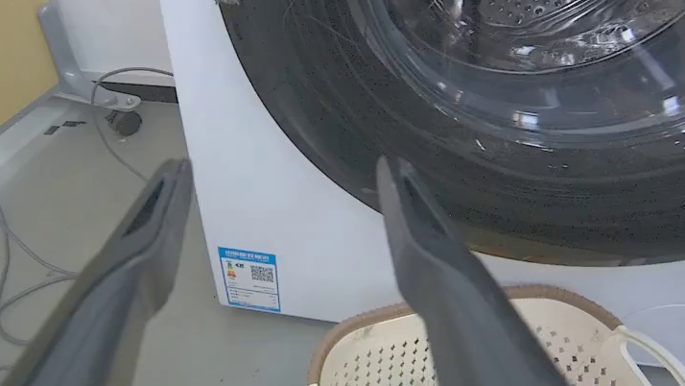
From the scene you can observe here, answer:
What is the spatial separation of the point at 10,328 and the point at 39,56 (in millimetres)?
585

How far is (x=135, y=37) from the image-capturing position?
3.163 ft

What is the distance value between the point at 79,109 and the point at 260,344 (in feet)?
2.549

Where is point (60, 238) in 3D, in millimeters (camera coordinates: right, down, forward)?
(-467, 78, 740)

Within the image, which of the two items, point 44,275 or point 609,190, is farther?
point 44,275

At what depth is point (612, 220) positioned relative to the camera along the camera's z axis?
1.251 feet

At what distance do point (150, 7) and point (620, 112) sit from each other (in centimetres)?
87.8

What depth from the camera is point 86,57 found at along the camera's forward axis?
3.293ft

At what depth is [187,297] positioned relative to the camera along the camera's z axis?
661 mm

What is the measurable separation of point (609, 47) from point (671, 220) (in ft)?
0.455

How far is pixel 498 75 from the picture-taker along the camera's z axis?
396mm

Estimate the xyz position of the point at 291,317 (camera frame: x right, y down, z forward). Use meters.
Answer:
(-0.071, 0.165, 0.642)

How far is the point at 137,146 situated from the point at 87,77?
0.273 meters

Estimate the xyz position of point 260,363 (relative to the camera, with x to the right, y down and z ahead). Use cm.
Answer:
(-10.3, 20.9, 59.2)

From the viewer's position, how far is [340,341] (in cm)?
44.8

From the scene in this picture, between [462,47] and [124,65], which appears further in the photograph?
[124,65]

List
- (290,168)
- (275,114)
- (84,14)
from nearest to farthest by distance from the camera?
(275,114) → (290,168) → (84,14)

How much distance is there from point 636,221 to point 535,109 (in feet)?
0.368

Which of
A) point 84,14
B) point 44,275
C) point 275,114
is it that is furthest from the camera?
point 84,14

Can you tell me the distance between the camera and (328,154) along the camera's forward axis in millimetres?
382

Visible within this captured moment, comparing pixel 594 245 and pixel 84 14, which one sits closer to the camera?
pixel 594 245

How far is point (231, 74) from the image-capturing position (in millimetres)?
382

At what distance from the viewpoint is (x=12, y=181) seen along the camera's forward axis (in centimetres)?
84.9
